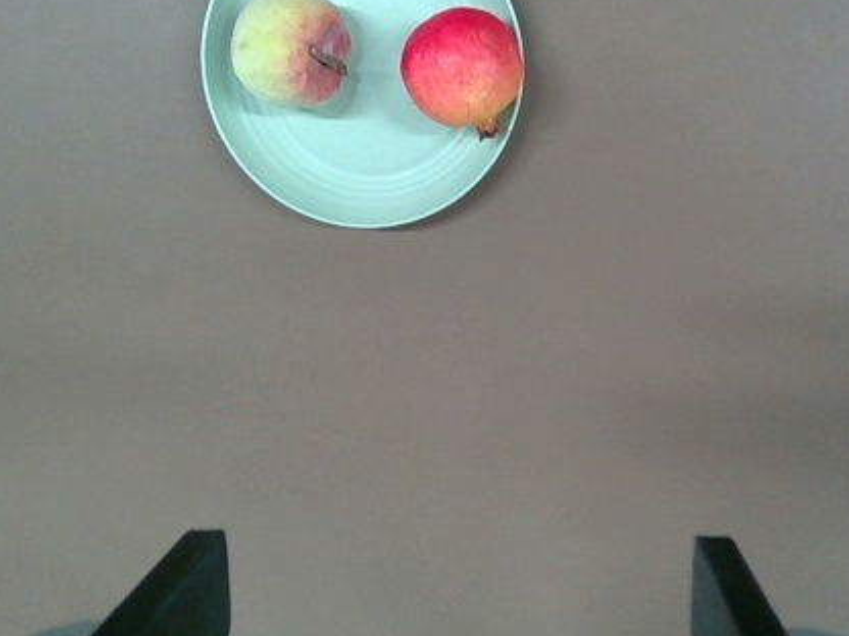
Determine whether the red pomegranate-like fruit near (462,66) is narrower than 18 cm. Yep
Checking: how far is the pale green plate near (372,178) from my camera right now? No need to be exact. About 59 cm
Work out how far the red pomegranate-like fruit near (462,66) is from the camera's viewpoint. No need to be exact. About 51 cm
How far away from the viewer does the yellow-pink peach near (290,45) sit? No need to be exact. About 51 cm
